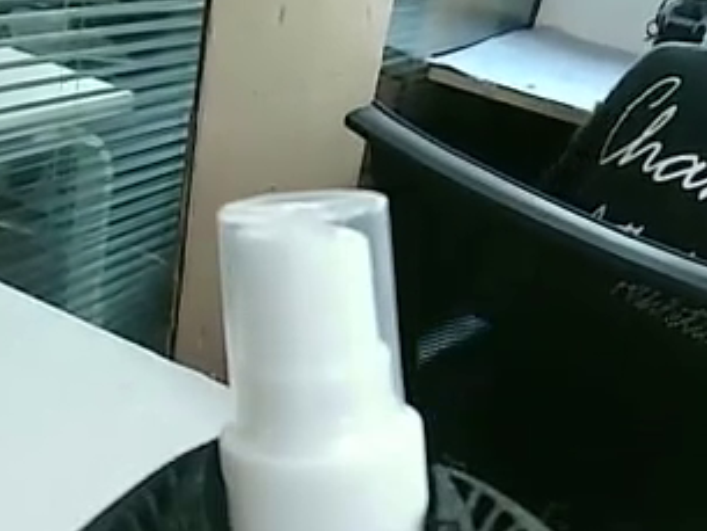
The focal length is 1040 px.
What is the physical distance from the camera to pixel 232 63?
1311mm

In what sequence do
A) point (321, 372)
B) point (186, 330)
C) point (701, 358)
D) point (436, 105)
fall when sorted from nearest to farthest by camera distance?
point (321, 372)
point (701, 358)
point (186, 330)
point (436, 105)

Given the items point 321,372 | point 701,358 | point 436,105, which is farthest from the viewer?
point 436,105

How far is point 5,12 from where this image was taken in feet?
3.60

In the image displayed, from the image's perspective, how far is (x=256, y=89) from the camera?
1367mm

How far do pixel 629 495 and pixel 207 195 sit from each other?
75.5cm

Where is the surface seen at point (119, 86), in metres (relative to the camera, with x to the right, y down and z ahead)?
(-0.285, -0.217, 1.291)

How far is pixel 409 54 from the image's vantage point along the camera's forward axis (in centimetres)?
187.8

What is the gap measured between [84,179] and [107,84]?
0.12 metres

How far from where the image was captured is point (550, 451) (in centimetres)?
81.5

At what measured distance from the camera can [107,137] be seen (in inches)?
51.11

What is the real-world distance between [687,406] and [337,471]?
25.80 inches

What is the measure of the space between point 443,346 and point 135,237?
2.360 feet

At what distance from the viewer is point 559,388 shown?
77.8 cm

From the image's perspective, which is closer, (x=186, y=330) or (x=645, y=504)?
(x=645, y=504)

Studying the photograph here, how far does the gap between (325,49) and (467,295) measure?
2.486ft

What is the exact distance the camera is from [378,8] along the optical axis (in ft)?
4.96

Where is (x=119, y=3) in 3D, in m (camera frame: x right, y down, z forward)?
(-0.273, -0.305, 1.241)

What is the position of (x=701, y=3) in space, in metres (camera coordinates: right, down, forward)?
(0.527, -0.396, 1.600)

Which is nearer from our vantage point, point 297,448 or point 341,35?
point 297,448

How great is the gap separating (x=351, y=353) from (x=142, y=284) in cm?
139.2

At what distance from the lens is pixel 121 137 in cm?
131.8

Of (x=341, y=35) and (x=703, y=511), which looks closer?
(x=703, y=511)
